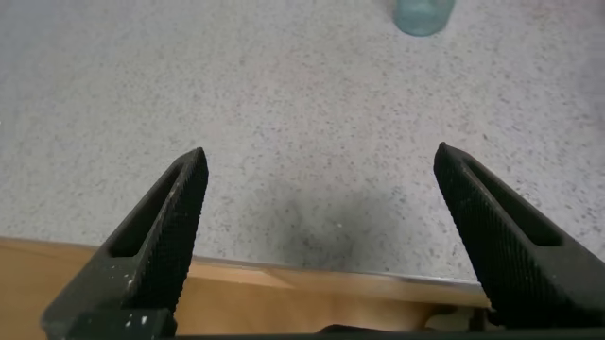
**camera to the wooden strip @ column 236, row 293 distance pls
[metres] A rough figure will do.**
0.31 metres.

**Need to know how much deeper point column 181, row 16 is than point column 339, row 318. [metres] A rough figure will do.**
0.26 metres.

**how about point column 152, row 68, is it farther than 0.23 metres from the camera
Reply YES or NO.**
YES.

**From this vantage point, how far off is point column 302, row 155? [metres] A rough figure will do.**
0.37 metres.

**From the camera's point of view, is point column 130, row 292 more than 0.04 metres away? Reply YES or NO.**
YES.

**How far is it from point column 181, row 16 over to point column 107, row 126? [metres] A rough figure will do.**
0.24 metres.

